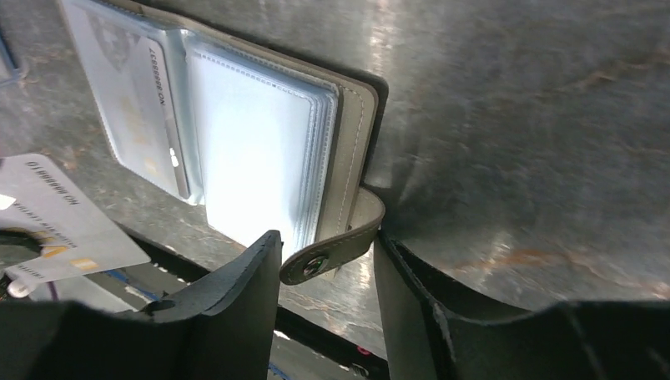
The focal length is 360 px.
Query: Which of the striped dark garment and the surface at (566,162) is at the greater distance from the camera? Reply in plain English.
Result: I don't see a striped dark garment.
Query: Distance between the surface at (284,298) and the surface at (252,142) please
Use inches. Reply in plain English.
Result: The surface at (252,142) lies at a distance from the surface at (284,298) of about 4.6 inches.
